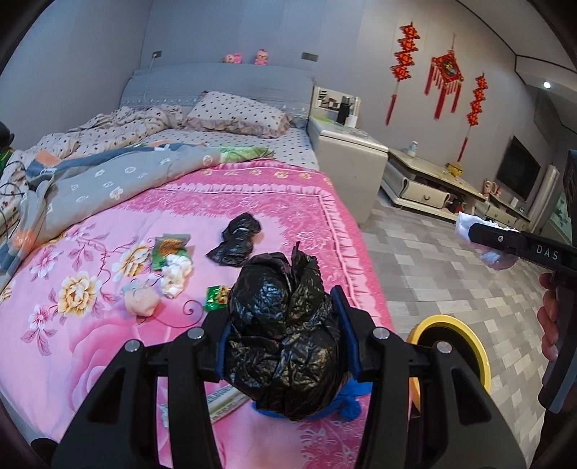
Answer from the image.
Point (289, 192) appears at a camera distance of 0.65 m.
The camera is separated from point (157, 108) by 1.30 m.
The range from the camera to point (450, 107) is 1.86 m.
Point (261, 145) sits 1.24 m from the camera.
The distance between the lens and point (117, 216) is 0.45 m.
